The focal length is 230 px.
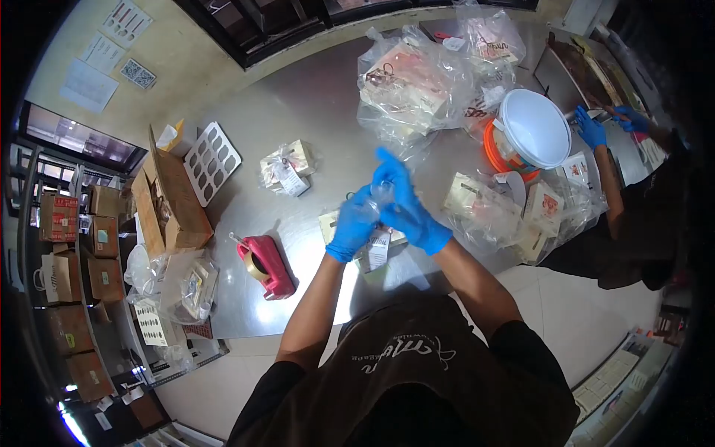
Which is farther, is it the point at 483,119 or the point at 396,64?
the point at 483,119

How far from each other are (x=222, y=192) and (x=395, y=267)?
0.684m

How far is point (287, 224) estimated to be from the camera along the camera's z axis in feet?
2.289

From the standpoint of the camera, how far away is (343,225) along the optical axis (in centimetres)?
39.2

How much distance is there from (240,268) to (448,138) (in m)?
0.827

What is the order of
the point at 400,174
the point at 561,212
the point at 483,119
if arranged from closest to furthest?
the point at 400,174, the point at 561,212, the point at 483,119

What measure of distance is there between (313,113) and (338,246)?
30.13 inches

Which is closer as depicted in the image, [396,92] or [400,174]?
[400,174]

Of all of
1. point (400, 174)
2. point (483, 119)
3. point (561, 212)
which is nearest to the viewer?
point (400, 174)

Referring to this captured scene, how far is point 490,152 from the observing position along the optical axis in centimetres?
57.6

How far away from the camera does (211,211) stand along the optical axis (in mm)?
763

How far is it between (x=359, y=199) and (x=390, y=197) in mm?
54

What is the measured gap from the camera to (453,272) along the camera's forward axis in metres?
0.335

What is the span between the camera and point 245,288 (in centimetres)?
71.3

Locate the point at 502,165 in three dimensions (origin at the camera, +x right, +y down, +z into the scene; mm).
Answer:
(450, -170, 567)

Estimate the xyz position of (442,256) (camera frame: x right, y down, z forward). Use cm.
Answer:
(14.1, 5.6, 33.9)

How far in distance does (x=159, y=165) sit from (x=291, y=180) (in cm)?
57.2

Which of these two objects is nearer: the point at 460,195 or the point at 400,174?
the point at 400,174

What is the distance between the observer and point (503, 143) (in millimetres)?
486

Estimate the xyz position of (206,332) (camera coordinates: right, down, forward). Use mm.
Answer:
(-607, 460, 719)

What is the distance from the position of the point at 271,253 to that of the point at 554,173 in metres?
0.971

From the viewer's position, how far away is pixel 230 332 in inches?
27.32

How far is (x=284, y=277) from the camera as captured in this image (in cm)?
62.8
